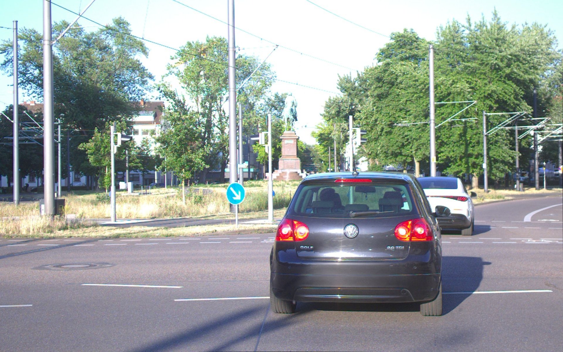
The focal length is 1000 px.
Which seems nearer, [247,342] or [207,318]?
[247,342]

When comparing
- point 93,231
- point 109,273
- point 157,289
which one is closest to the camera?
point 157,289

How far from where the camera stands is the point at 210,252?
61.2 feet

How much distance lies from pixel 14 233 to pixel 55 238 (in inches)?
82.9

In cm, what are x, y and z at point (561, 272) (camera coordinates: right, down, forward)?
(411, 144, 1466)

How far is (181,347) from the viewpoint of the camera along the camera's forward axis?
28.0 feet

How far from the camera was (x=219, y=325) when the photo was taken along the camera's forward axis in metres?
9.73

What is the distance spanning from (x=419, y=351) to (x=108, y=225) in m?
22.4

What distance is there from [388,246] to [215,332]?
178cm

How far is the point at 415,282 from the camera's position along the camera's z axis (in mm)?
9136

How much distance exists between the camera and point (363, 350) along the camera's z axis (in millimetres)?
8428

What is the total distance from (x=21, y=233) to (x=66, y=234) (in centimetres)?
115

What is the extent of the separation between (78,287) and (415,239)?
552cm

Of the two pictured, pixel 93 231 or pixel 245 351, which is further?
pixel 93 231

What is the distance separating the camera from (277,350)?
8.32 metres

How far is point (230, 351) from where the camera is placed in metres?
8.34

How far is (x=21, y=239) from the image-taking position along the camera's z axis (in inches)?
947

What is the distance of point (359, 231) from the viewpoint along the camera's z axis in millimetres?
9308

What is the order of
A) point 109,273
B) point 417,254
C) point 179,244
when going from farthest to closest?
point 179,244, point 109,273, point 417,254

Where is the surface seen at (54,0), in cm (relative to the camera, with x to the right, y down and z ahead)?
(-629, -478, 2807)

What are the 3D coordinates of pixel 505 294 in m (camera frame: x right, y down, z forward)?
(2.69, 1.44, 11.97)

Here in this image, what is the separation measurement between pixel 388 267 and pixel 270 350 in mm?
1450

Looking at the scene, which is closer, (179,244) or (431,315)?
(431,315)
